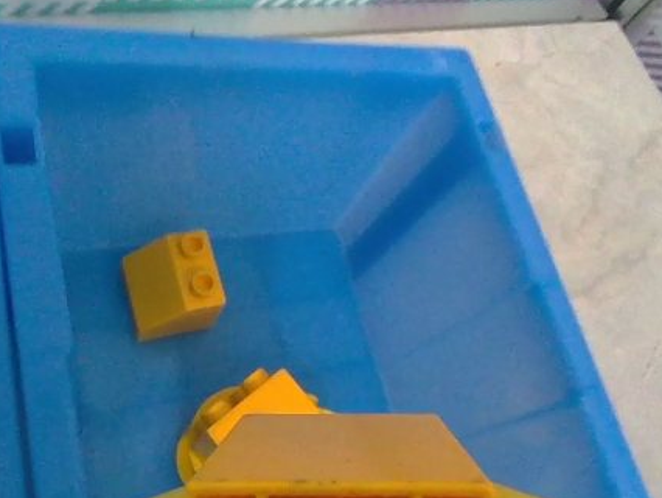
Of the surface at x=423, y=445 and the surface at x=6, y=231, which lies nearer to the camera? Answer: The surface at x=423, y=445
How far into the scene is the surface at x=196, y=405, counting from the camera in inches? A rough figure will do. Answer: About 9 in
How far into the scene is the surface at x=431, y=136, counting from the camera in inches? A rough figure will do. Answer: About 9 in
What's the depth to the surface at x=17, y=352 in inches? A rough figure will do. Answer: About 5 in
I want to know how far the surface at x=633, y=296 is from the camera. [inches] A rough figure will do. Answer: About 14 in
Please compute the straight-line distance between the surface at x=423, y=445 and the surface at x=633, y=296. [inches] A rough figure will do. Answer: About 13 in
Camera distance of the surface at x=120, y=14 in inches? A rough figure will do. Answer: About 13 in
